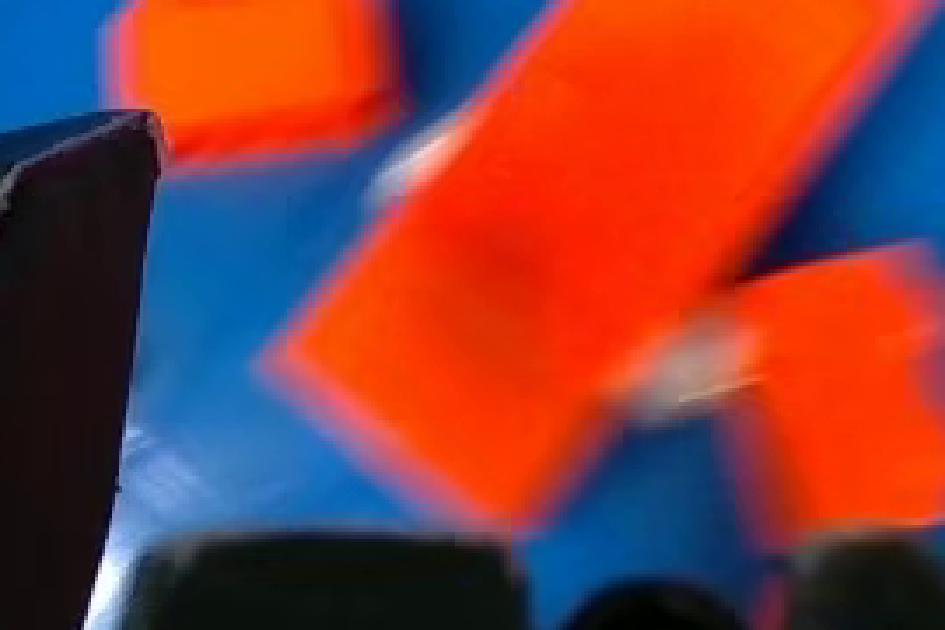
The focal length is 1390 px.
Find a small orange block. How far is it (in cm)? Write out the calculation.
Pixel: (267, 61)
Opposite edges: (106, 71), (391, 32)
Size in pixels = √((391 - 106)² + (71 - 32)²) = 288 px
Real size ≈ 3.3 cm
Distance = focal length × real size / size in pixels = 1390 × 3.3 / 288 = 15.9 cm
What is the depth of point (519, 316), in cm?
13.0
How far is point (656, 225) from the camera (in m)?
0.132
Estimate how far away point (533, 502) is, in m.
0.126
